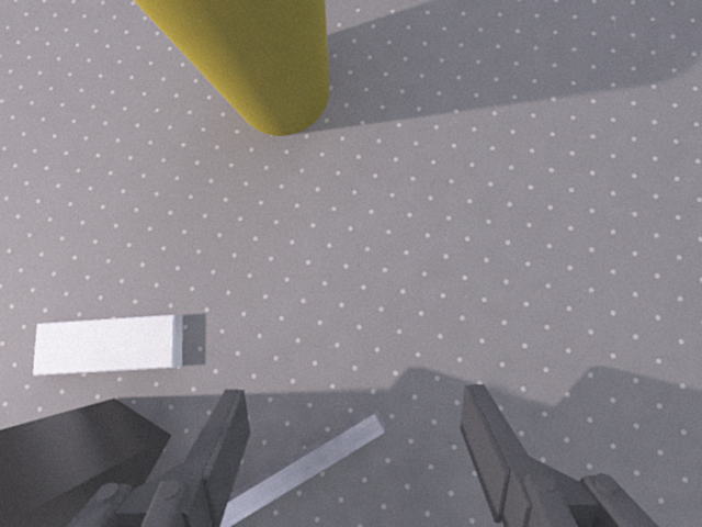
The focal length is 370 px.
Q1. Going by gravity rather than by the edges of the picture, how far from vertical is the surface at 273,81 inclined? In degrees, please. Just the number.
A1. 6

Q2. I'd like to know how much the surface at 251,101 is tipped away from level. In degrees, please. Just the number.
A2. 84

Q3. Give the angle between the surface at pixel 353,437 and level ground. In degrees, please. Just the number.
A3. 0

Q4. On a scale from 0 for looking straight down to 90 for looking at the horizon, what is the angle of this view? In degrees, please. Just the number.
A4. 10

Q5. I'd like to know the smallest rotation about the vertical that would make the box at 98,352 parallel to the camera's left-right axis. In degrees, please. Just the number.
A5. 3

